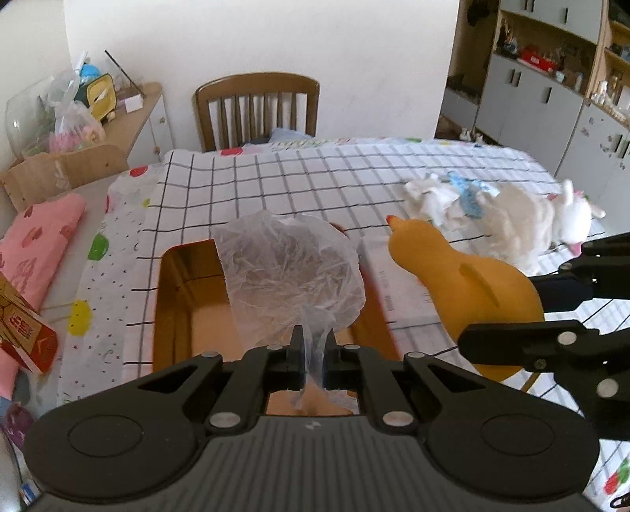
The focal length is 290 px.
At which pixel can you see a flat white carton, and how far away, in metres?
[397,287], 0.287 metres

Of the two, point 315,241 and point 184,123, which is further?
point 184,123

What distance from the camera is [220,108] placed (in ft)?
3.124

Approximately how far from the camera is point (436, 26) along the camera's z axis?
90.6cm

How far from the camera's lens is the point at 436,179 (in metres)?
0.469

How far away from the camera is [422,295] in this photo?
281mm

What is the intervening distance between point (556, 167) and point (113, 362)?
8.354 feet

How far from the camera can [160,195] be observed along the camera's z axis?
15.22 inches

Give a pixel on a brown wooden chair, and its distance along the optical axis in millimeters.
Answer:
(256, 110), 1002 millimeters

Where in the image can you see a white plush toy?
(575,217)

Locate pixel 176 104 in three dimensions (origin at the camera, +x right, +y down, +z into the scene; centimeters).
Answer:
(-51.6, -60.0, 91.7)

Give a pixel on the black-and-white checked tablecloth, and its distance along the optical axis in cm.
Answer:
(315, 181), 44.5 cm

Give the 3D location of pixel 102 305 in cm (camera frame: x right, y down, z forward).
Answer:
(-24.7, 5.0, 28.0)

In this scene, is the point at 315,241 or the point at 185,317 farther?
the point at 185,317

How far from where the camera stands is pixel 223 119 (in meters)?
0.987

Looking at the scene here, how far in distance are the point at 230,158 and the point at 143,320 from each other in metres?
0.327

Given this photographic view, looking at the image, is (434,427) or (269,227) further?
(269,227)

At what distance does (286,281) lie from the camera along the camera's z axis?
156mm

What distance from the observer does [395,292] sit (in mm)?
283

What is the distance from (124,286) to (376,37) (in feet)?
4.025

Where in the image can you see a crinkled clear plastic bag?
[291, 271]

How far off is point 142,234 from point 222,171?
0.581 ft
